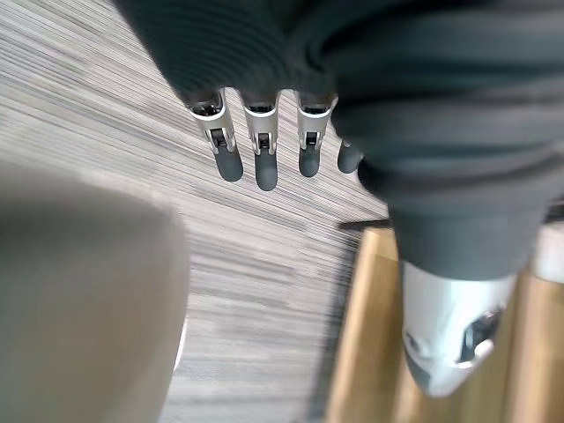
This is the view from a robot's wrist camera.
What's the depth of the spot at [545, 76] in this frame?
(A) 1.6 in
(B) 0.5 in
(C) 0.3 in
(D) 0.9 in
(A) 1.6 in
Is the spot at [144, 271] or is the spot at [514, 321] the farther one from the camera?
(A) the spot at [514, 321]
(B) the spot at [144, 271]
(A) the spot at [514, 321]
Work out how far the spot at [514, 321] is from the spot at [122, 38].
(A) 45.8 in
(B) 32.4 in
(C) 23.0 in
(B) 32.4 in
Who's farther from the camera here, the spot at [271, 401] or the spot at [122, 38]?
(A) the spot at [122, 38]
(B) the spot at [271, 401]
(B) the spot at [271, 401]
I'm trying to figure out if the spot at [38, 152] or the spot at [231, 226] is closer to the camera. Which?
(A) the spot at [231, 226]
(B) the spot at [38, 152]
(B) the spot at [38, 152]
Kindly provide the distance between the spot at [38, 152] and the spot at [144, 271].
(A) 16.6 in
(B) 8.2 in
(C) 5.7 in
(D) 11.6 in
(A) 16.6 in
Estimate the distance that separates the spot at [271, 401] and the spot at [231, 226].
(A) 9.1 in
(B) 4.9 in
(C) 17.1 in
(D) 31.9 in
(C) 17.1 in
